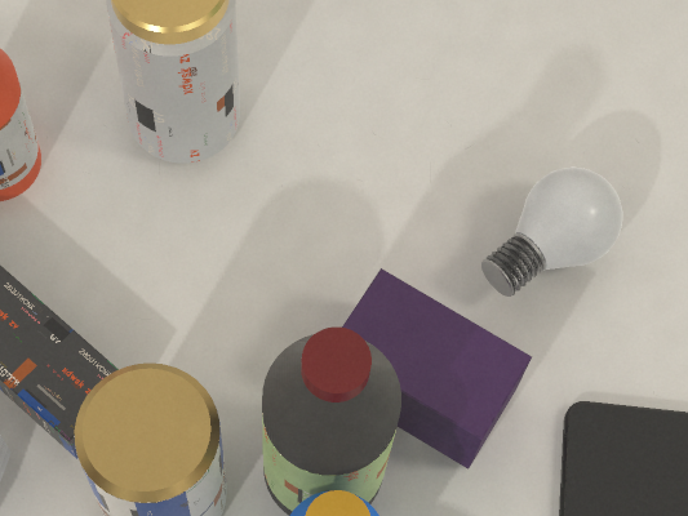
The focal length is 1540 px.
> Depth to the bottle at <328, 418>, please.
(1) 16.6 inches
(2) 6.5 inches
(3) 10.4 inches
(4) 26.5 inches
(4) 26.5 inches
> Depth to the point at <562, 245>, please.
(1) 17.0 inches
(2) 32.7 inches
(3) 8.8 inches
(2) 32.7 inches
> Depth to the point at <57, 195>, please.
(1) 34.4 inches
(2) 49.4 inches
(1) 34.4 inches
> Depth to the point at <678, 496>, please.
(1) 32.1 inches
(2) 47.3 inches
(1) 32.1 inches
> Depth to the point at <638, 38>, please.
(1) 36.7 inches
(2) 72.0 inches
(1) 36.7 inches
